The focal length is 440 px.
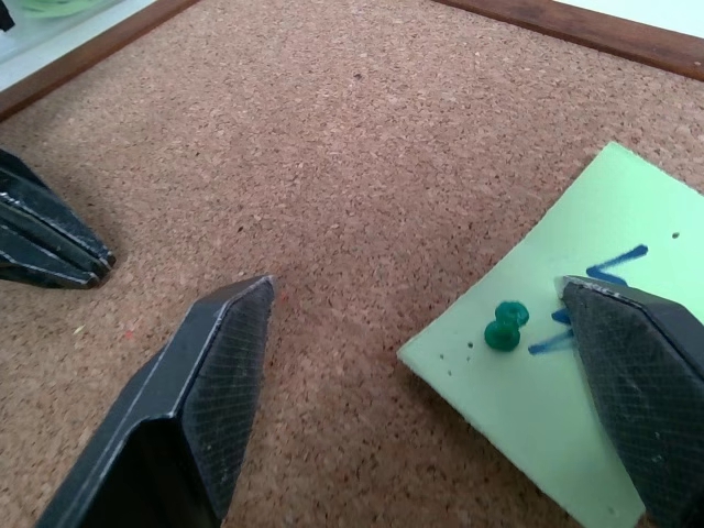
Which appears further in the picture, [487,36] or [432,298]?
[487,36]

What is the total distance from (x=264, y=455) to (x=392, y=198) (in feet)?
0.257

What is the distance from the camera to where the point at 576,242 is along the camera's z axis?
111 millimetres

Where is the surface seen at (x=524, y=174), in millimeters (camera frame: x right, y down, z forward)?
(53, -26, 128)

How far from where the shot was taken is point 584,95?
0.142 metres

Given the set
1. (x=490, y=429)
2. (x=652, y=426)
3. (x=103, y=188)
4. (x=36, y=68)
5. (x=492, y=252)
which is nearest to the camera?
(x=652, y=426)

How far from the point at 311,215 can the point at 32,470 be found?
3.79 inches

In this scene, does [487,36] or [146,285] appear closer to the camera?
[146,285]

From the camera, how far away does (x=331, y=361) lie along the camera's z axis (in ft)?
0.347

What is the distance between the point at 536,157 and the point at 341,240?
0.065 m

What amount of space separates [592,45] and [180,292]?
16.5cm

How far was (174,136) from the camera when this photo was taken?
163 millimetres

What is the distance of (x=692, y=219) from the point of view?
11.0cm

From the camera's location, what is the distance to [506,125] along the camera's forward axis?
139mm

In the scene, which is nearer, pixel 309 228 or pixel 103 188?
pixel 309 228

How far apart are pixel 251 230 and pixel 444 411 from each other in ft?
0.249

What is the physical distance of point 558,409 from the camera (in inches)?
3.57

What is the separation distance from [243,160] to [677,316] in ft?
0.421

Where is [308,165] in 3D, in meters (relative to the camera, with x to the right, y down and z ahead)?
(-0.013, -0.032, 0.143)

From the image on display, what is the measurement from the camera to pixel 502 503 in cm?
8.5

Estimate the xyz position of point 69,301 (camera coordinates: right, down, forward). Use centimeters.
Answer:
(-8.3, 1.2, 12.7)

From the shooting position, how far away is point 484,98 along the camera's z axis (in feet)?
0.485

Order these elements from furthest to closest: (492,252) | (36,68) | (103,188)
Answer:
(36,68) > (103,188) > (492,252)
